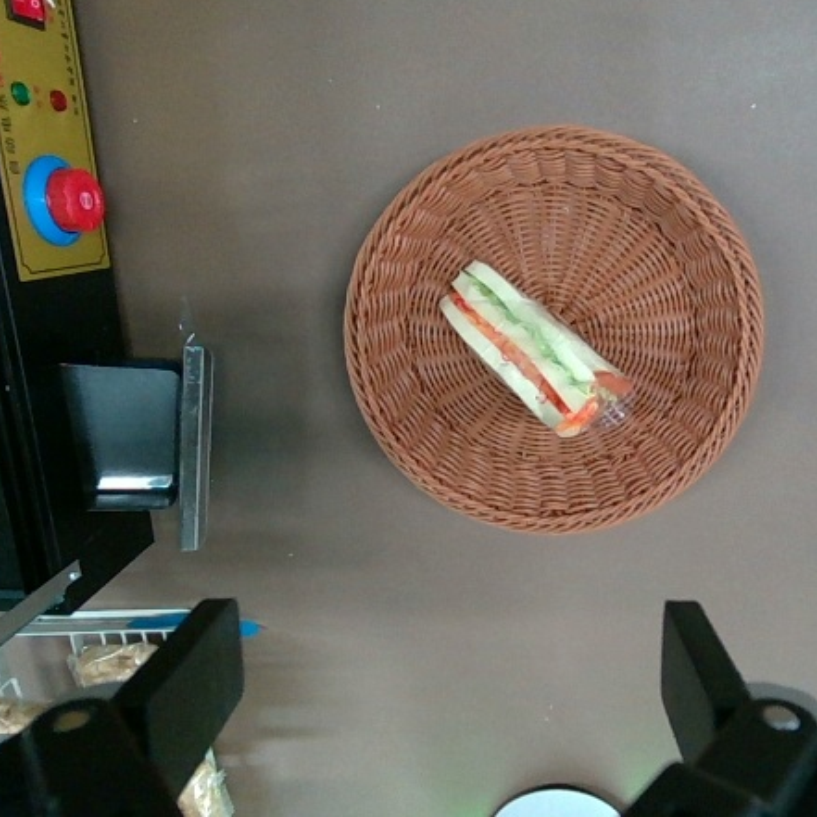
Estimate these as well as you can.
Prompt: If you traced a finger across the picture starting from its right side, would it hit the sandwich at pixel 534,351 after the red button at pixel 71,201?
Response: no

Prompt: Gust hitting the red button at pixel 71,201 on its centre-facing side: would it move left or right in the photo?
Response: left

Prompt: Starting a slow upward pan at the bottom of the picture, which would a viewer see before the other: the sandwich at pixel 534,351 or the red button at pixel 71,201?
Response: the sandwich

